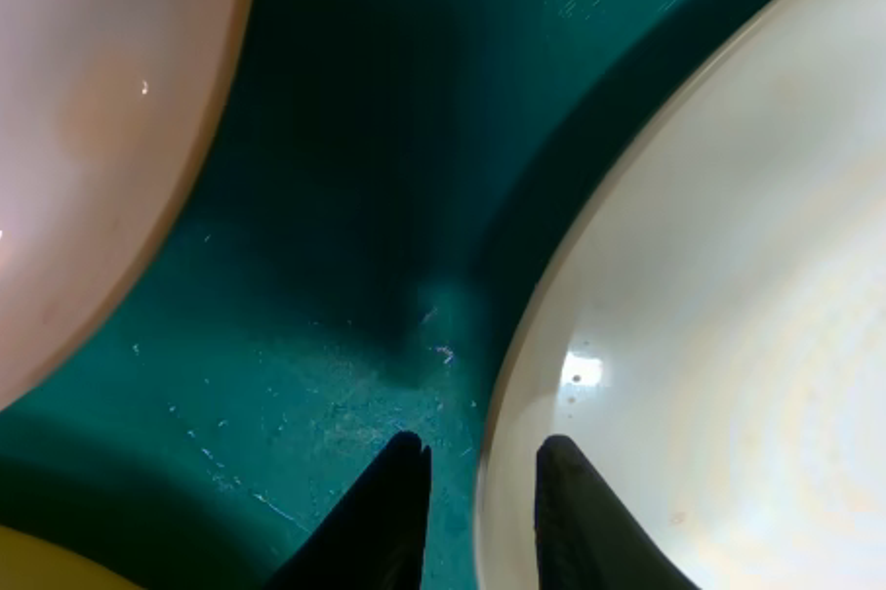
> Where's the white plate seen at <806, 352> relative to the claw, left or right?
Horizontally, the white plate seen at <806, 352> is offset from the gripper to the right.
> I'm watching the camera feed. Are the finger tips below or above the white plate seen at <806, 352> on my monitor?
In the image, the finger tips are below the white plate seen at <806, 352>.
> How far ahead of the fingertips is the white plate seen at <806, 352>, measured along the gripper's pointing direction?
Measured along the approach axis, the fingertips are short of the white plate seen at <806, 352> by 0.7 inches.
